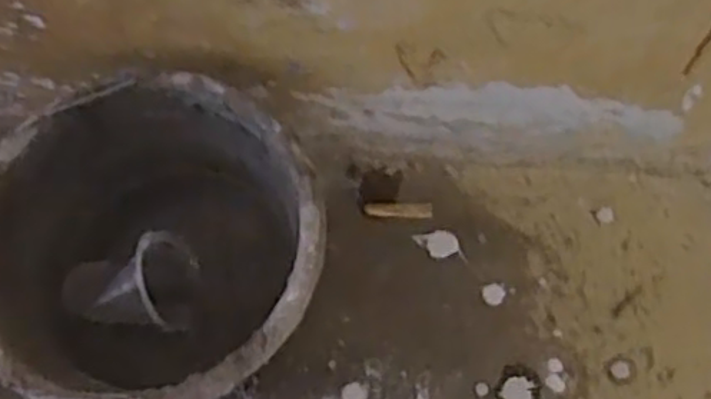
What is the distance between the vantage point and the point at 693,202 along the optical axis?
79.5 centimetres

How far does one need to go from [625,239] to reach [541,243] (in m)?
0.075

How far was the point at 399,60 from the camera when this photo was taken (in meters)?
0.673

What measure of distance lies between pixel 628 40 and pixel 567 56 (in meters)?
0.046

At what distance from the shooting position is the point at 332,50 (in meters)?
0.672

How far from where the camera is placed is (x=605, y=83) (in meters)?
0.672

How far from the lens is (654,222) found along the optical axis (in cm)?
81.1

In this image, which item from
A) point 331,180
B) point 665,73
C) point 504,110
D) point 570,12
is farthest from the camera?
point 331,180

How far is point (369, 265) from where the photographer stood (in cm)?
79.0

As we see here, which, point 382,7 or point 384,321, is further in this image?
point 384,321

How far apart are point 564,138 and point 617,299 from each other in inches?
5.75

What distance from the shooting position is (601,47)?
0.627 m

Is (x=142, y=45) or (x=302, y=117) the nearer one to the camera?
(x=142, y=45)

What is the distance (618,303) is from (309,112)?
12.24 inches

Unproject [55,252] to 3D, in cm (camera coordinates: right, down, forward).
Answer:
(-25.5, 4.5, 77.7)

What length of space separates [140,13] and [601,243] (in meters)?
0.428

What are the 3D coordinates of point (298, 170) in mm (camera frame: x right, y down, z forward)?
(-40, -20, 633)

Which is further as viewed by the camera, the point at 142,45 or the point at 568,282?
the point at 568,282

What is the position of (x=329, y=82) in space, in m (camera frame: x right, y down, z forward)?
(-0.020, -0.093, 0.717)

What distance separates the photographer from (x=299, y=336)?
77.8cm

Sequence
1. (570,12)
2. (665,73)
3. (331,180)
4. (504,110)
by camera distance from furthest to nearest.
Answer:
(331,180) → (504,110) → (665,73) → (570,12)

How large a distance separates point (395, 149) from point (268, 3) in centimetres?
22.9

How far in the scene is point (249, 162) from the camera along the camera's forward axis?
710 millimetres
